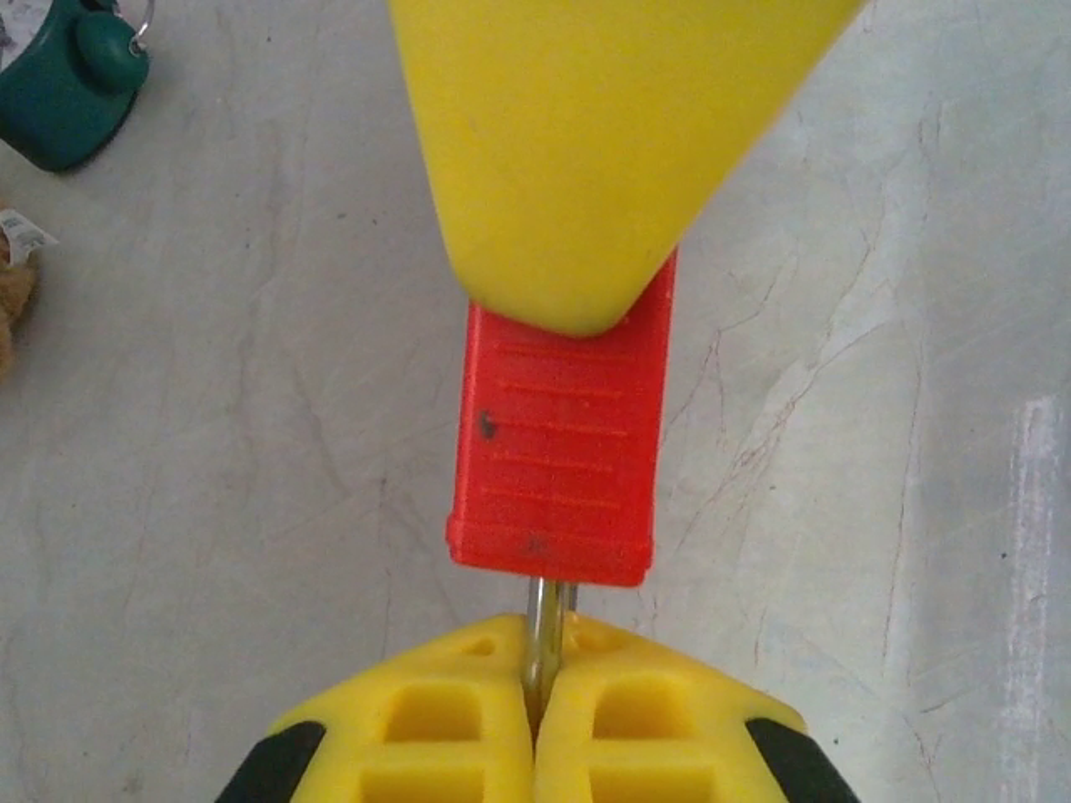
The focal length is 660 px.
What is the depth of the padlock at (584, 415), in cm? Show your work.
Physical size ≈ 1.9 cm
Edge pixels: (461, 405), (659, 422)
Apparent size = sqrt((659 - 461)^2 + (422 - 405)^2) = 199 px
Distance from the camera = focal length * physical size / apparent size = 660 * 1.9 / 199 = 6.3 cm
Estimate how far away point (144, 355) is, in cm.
30.9
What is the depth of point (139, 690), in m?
0.26
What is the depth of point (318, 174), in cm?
31.4
